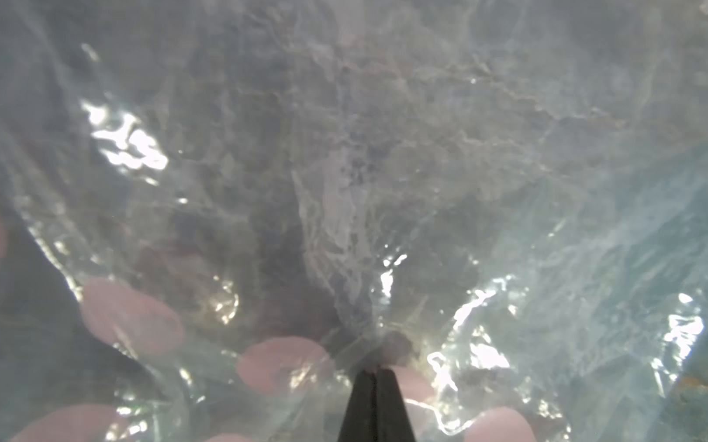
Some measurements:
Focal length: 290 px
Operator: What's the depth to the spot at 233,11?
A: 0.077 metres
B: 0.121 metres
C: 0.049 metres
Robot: A
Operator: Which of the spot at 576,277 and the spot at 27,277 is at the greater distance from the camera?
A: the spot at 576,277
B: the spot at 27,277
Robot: A
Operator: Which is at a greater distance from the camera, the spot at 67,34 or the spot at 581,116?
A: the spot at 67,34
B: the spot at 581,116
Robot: B
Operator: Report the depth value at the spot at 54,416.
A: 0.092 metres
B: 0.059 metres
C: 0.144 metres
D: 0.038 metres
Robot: A
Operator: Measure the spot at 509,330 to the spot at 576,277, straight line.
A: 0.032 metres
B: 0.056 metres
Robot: A
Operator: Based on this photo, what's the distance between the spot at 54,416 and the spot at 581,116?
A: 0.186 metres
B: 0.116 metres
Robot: A
